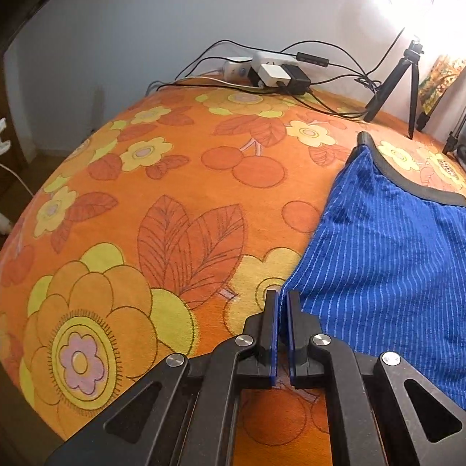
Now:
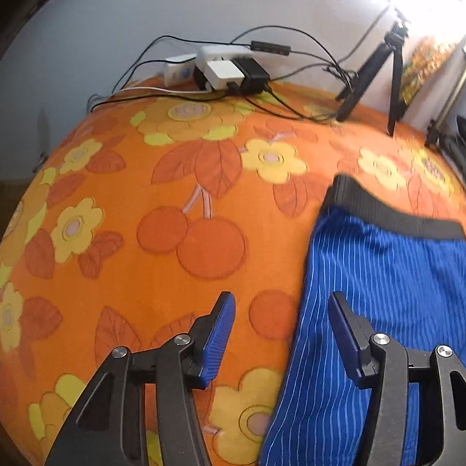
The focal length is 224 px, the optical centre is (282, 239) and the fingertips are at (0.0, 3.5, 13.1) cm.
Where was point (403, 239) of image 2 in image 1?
[410, 195]
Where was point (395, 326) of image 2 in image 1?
[402, 247]
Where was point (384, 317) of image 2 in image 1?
[392, 237]
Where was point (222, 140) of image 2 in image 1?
[272, 118]
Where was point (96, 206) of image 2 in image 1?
[166, 141]
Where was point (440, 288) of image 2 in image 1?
[445, 235]
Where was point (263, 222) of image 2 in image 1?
[299, 164]
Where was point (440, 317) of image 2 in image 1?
[446, 254]
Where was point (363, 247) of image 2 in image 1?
[376, 188]
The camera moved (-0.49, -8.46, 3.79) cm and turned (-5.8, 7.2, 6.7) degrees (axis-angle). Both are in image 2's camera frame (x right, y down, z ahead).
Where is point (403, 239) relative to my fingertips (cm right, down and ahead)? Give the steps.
Match in image 1: (410, 195)
Lens distortion: too large to triangulate
Depth by eye: about 18.4 cm
Right of the camera: about 11.1 cm
Down from the camera: about 0.0 cm
Offset = (right, down, depth) - fingertips = (11.1, 0.0, 18.4) - (0.0, 3.5, 13.1) = (11.1, -3.5, 5.3) cm
Would the fingertips close on that exact spot? no
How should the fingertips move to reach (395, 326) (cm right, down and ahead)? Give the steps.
Match in image 1: (402, 247)
Lens distortion: too large to triangulate
Depth by eye: about 14.2 cm
Right of the camera: about 8.4 cm
Down from the camera: about 6.5 cm
Offset = (right, down, depth) - fingertips = (8.4, 6.5, 14.2) - (0.0, 3.5, 13.1) = (8.4, 3.0, 1.1) cm
Would the fingertips close on that exact spot? no
